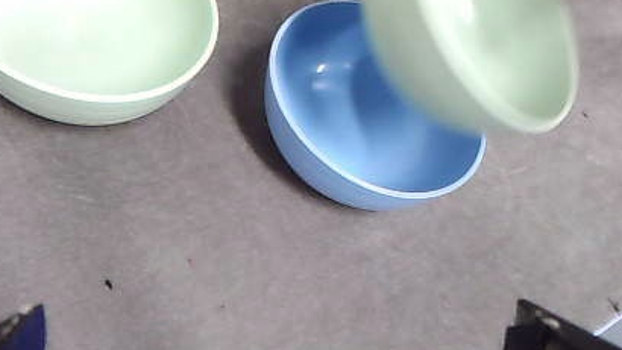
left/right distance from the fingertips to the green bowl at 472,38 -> 11.3 cm to the right
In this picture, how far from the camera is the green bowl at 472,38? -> 40.3 cm
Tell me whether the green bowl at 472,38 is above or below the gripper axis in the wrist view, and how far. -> 1.2 cm up
